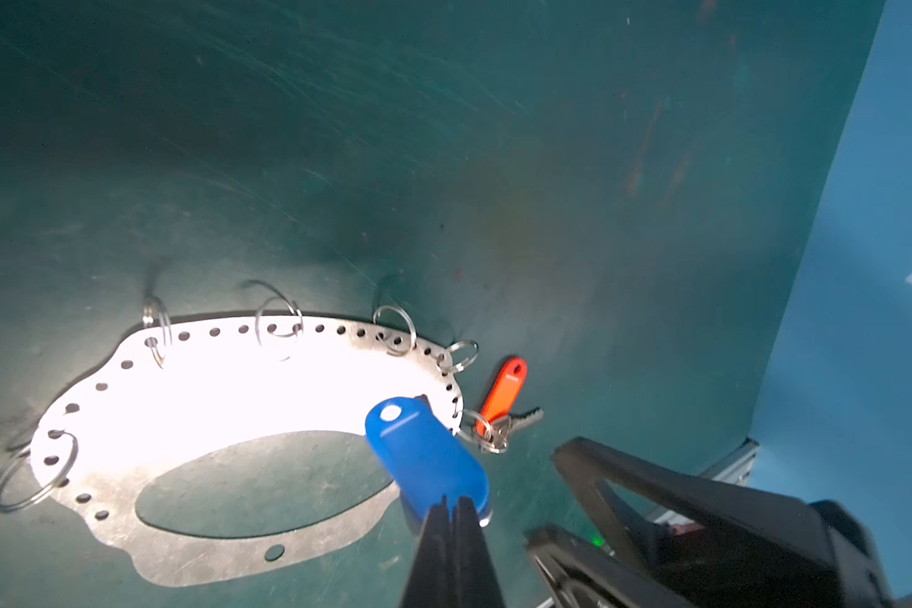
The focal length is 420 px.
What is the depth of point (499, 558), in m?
0.301
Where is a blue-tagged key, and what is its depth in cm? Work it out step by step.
Position in the image: (434, 470)
Endpoints: (399, 487), (456, 438)
Apparent size = sqrt((456 - 399)^2 + (487 - 438)^2) = 75 px
Physical size: about 2.4 cm
Depth = focal length * physical size / apparent size = 420 * 2.4 / 75 = 13.4 cm
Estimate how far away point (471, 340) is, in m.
0.222
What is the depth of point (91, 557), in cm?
15.1
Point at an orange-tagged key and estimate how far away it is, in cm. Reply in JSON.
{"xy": [509, 382], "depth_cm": 24.5}
